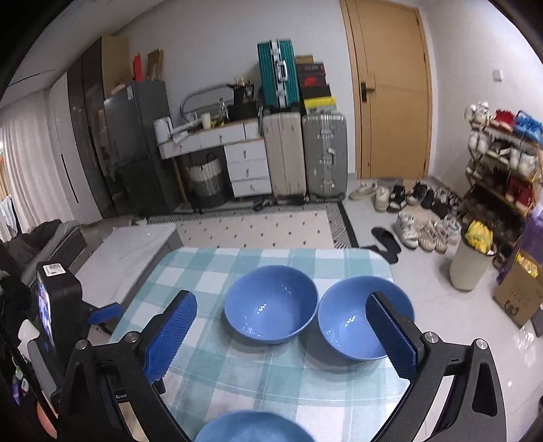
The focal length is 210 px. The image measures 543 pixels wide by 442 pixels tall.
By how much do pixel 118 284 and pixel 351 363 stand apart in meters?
0.877

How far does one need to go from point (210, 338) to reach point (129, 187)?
85.00 inches

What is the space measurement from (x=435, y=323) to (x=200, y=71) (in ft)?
8.812

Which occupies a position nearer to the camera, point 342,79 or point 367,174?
point 342,79

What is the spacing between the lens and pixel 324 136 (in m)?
1.430

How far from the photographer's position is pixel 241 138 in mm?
1528

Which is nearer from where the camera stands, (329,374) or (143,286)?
(329,374)

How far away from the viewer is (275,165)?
1.628 m

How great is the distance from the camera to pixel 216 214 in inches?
71.09

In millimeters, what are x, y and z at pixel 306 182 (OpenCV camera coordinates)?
(216, -456, 1724)

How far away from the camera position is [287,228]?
1482 millimetres

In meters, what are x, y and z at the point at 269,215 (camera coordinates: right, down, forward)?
(-0.089, -0.161, 1.655)

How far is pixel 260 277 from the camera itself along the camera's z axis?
0.420 meters

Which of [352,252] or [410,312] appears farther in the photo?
[352,252]

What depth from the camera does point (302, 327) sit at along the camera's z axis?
0.298 m

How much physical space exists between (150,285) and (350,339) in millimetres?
552

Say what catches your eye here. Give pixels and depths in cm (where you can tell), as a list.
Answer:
- blue dish (255,428)
- shoe rack (502,163)
- door (390,85): 146.1 cm
- patterned rug (258,228): 152.7 cm
- bin (472,258)
- cardboard box (519,296)

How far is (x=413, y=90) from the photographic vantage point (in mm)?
1436
